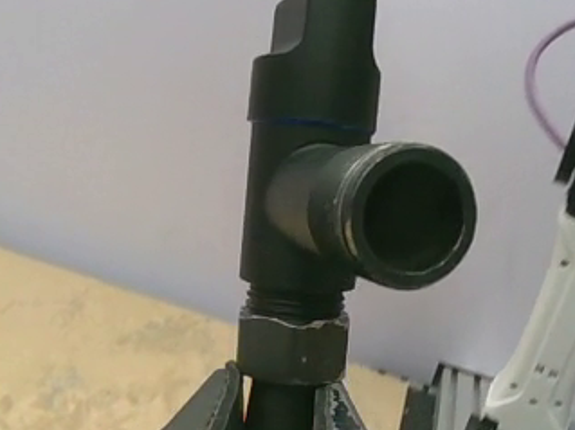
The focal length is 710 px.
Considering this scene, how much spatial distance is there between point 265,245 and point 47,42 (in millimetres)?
872

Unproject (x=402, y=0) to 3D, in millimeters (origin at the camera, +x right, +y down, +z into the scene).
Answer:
(127, -233, 782)

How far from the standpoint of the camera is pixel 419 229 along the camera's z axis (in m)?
0.12

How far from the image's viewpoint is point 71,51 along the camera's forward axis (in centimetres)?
91.4

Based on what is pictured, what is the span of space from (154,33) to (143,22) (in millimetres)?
18

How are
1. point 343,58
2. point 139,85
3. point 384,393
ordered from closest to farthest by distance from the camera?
point 343,58, point 384,393, point 139,85

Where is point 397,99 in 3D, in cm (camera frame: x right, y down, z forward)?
(12.7, -13.1, 81.5)

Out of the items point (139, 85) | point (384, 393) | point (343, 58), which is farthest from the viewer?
point (139, 85)

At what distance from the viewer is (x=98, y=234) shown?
3.202ft

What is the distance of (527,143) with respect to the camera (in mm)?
788

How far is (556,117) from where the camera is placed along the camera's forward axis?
0.77 meters

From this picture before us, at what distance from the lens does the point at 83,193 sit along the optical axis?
38.05 inches

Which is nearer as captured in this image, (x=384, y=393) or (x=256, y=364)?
(x=256, y=364)

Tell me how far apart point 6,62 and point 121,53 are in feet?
0.55

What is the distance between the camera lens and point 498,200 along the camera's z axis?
0.82 metres

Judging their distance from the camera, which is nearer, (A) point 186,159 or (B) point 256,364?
(B) point 256,364

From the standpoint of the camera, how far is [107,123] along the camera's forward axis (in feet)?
3.04

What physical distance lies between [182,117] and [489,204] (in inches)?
15.35

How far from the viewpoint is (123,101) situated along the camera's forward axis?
2.996ft

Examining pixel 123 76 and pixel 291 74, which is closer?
pixel 291 74

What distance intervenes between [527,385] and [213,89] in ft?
1.72

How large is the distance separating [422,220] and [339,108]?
0.03m

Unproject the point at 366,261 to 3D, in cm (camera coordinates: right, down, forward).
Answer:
(1.2, 0.7, 10.6)
